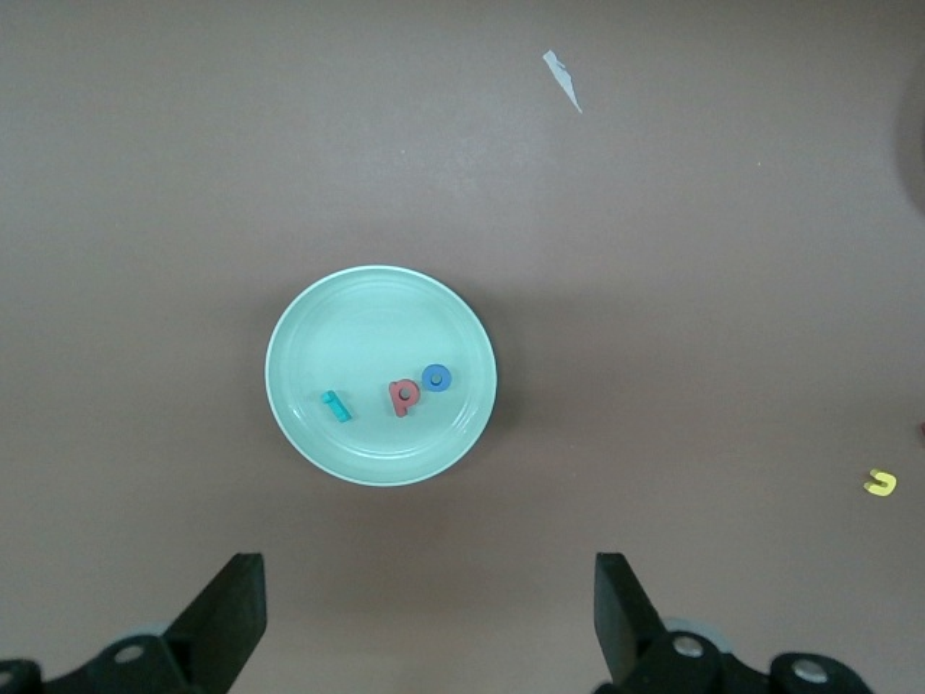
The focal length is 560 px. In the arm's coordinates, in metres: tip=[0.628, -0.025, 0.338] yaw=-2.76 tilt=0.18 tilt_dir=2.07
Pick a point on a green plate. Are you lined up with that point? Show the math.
Green plate: pixel (367, 326)
Going straight down, the gripper lands at: (446, 323)
Offset right in the image ≈ -0.069 m
Offset up in the image ≈ -0.002 m
Image right, in the arm's axes = (cos(yaw), sin(yaw)) = (cos(-2.76), sin(-2.76)) = (-0.928, -0.372)
Image up, in the arm's axes = (-sin(yaw), cos(yaw)) = (0.372, -0.928)
Move = offset right × image right + offset up × image up = -0.069 × (-0.928, -0.372) + (-0.002) × (0.372, -0.928) = (0.063, 0.028) m
New position = tip + move = (0.628, -0.025) + (0.063, 0.028) = (0.691, 0.003) m
Distance to move = √(0.063² + 0.028²) = 0.069 m
Lined up (within 0.02 m)? 0.069 ≥ 0.02, so no
